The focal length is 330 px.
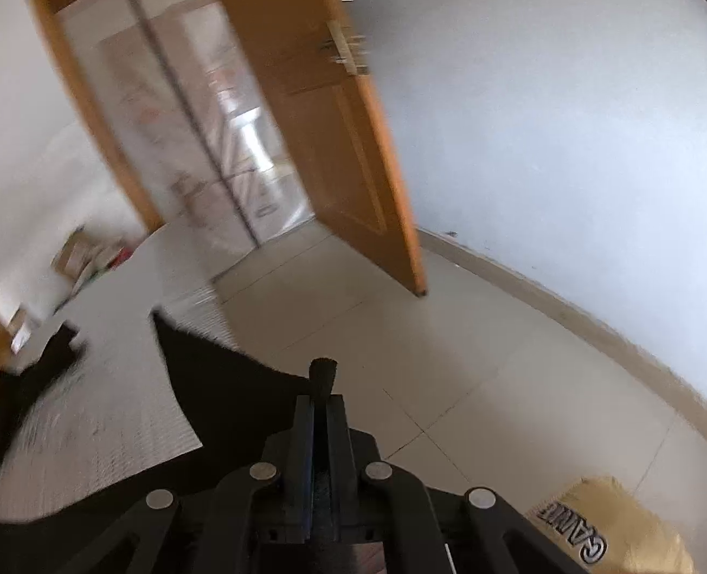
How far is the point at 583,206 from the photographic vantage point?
73.7 cm

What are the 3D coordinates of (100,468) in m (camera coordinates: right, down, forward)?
(-0.207, 0.147, 0.184)

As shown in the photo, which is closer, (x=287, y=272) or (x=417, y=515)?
(x=417, y=515)

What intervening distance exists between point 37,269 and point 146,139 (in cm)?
88.1

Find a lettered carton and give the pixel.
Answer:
(611, 533)

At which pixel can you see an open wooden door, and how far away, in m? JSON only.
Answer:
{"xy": [323, 126], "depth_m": 1.205}

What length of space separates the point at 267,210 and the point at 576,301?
5.738ft

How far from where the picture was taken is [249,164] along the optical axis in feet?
5.953

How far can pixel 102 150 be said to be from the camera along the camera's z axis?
107.6 cm

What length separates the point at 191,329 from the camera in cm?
29.5

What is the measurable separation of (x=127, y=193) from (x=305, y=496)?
1.616 m

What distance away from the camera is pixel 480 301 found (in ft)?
3.903

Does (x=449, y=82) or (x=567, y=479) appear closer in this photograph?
(x=567, y=479)

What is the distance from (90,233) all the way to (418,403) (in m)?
1.567

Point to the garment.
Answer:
(226, 386)

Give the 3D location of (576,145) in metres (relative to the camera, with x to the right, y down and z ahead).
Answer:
(0.577, -0.372, 0.655)

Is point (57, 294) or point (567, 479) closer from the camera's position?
point (567, 479)

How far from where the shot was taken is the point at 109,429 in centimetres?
21.7

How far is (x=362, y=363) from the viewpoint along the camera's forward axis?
1.146 meters

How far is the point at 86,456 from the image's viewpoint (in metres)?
0.196
